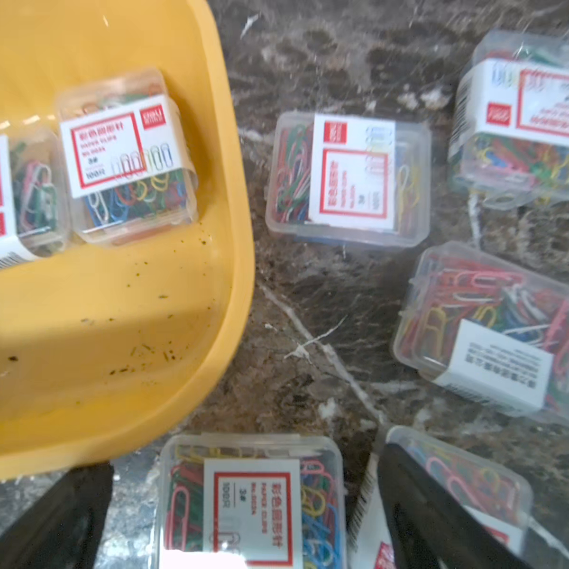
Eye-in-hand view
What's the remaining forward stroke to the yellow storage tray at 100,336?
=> 6.0 cm.
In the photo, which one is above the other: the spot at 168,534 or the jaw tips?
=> The jaw tips.
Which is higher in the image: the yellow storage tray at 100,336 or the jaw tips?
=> The yellow storage tray at 100,336.
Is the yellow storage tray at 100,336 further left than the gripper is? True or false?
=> True.
